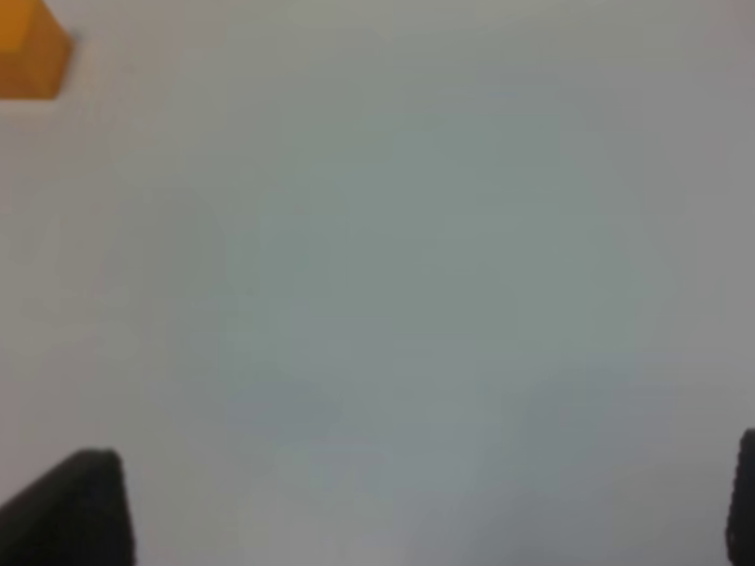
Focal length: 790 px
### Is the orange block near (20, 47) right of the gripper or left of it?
left

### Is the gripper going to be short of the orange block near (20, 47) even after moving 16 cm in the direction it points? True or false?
true

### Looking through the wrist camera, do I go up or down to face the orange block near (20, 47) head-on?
up

